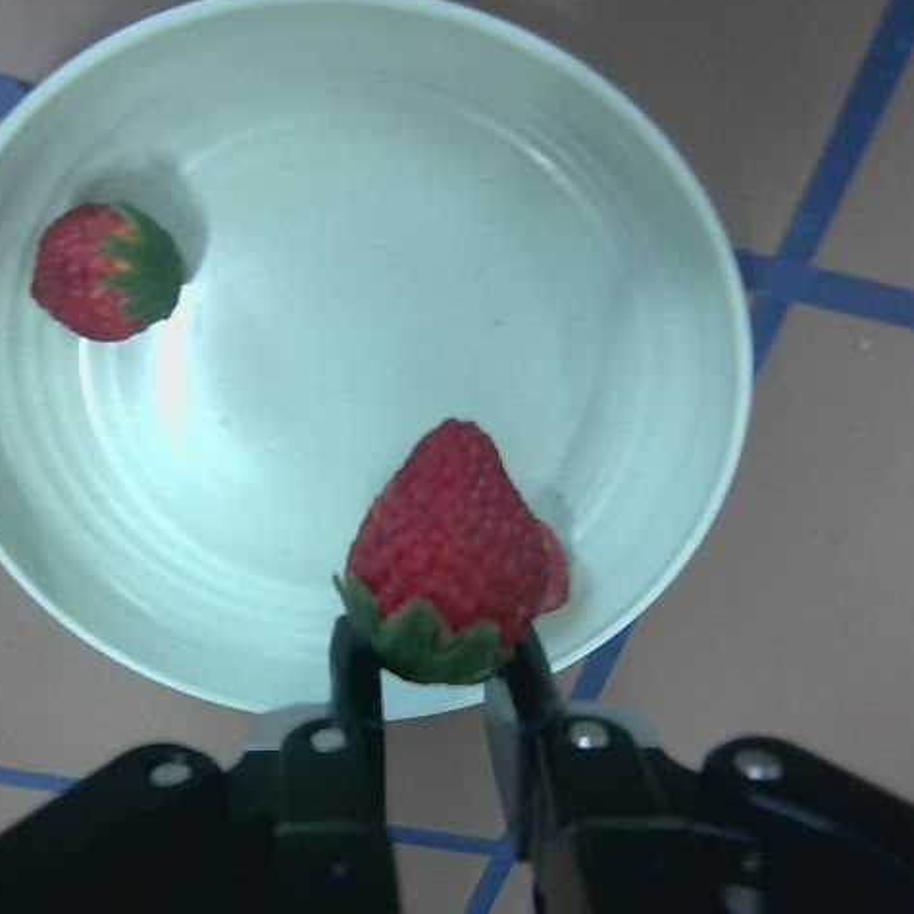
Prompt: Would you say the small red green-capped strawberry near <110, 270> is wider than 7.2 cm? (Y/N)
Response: N

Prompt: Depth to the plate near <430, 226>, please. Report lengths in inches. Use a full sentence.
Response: The plate near <430, 226> lies at roughly 8.5 in from the camera.

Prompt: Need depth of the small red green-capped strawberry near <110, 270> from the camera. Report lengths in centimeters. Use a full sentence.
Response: The small red green-capped strawberry near <110, 270> lies at roughly 19.6 cm from the camera.

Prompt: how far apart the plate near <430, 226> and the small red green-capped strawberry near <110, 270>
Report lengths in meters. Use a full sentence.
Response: The plate near <430, 226> and the small red green-capped strawberry near <110, 270> are 0.075 m apart.

